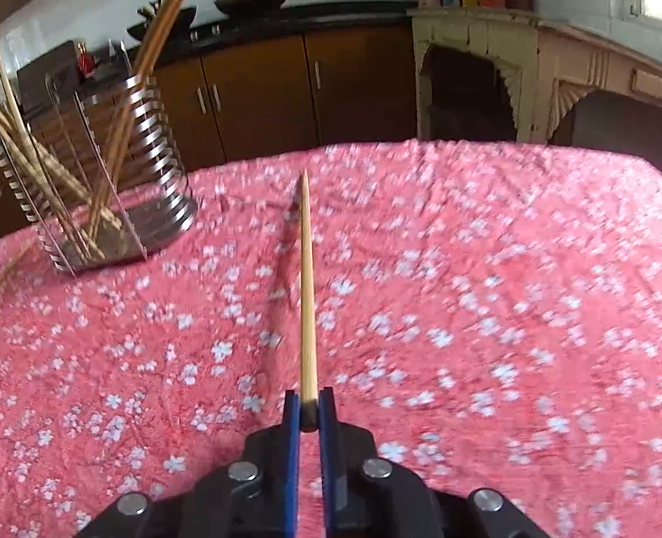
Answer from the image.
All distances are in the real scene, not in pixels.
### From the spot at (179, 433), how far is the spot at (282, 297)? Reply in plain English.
Estimated: 94 mm.

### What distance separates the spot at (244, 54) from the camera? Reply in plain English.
Approximately 1087 mm.

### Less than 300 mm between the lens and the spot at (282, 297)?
yes

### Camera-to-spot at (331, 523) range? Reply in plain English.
About 62 mm from the camera.

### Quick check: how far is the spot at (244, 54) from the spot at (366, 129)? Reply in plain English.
About 550 mm, straight-line.

